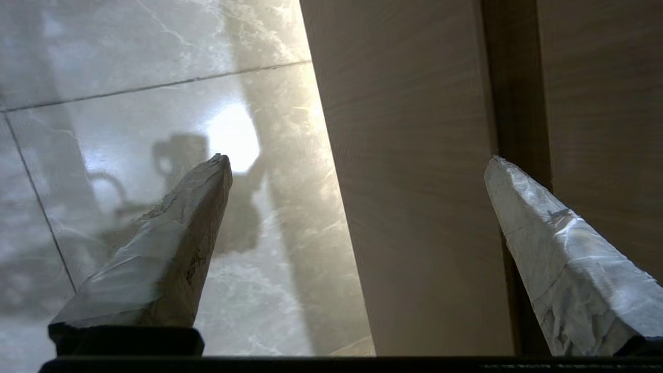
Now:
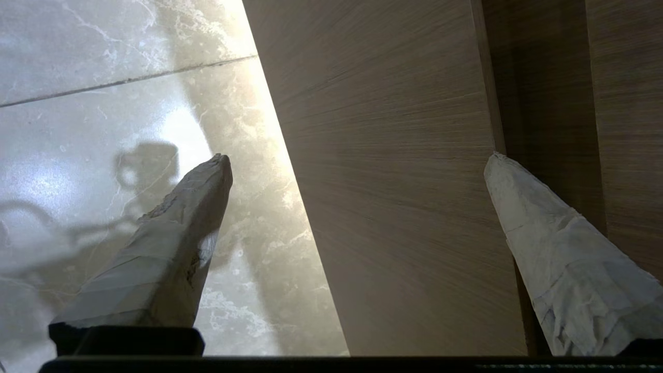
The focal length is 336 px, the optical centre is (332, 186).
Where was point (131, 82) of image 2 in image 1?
[199, 80]
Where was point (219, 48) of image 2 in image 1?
[275, 54]
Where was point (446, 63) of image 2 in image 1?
[458, 89]
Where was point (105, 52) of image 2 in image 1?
[181, 54]
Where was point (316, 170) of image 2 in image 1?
[354, 164]
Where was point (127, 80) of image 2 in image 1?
[196, 78]
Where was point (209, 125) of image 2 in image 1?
[260, 121]
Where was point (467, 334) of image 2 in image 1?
[466, 296]
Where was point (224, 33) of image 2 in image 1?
[280, 41]
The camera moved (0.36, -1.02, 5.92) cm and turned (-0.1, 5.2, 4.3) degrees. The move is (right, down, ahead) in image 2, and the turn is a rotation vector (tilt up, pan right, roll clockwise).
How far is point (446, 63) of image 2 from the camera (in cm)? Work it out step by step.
Same point in image 1: (458, 89)
Lens distortion: small
Corrected for the turn = (458, 89) rotated by (0.1, -5.2, -4.3) degrees = (417, 83)
Disparity in x = 417 - 446 = -29 px
Pixels from centre = 417 - 332 = 85 px
Depth = (focal length * move right - pixels from centre * move ahead) / disparity = (336 * 0.36 - 85 * 5.92) / (-29) = (120.96 - 503.2) / (-29) = -382.24 / (-29) = 13.2 cm
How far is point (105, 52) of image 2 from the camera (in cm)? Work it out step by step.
Same point in image 1: (181, 54)
Lens distortion: small
Corrected for the turn = (181, 54) rotated by (0.1, -5.2, -4.3) degrees = (132, 60)
Disparity in x = 132 - 105 = 27 px
Pixels from centre = 132 - 332 = -200 px
Depth = (focal length * move right - pixels from centre * move ahead) / disparity = (336 * 0.36 - (-200) * 5.92) / 27 = (120.96 - (-1184)) / 27 = 1304.96 / 27 = 48.3 cm
